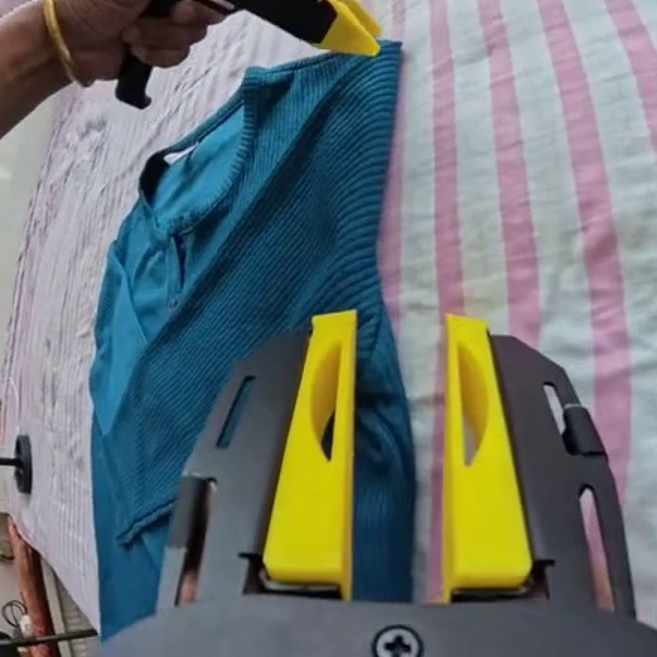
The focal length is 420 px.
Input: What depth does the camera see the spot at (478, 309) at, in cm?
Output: Depth: 21.5 cm.
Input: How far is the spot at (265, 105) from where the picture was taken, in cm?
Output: The spot at (265, 105) sits about 39.5 cm away.
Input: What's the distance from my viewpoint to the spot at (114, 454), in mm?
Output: 560 mm.
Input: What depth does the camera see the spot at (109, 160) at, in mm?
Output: The spot at (109, 160) sits about 920 mm away.
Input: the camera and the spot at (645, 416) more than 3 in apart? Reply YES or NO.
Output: YES
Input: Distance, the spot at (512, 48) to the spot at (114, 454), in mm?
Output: Roughly 654 mm.
